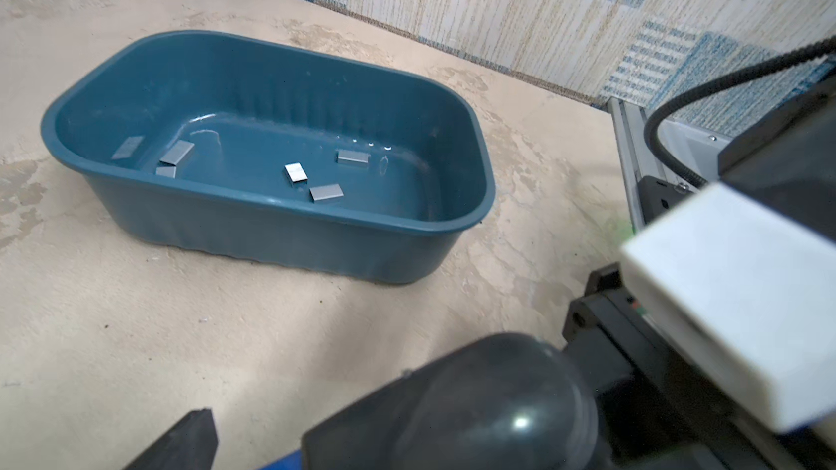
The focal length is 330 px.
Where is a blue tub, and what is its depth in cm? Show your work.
Location: (275, 239)
Opposite edges: (45, 112), (495, 193)
Size in the image = √((495 - 45)² + (193 - 112)²) = 457 px
Actual size ≈ 24.0 cm
Depth = focal length × actual size / size in the image = 330 × 24.0 / 457 = 17.3 cm
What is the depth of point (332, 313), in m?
0.201
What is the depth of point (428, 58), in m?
0.471
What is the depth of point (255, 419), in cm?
15.9
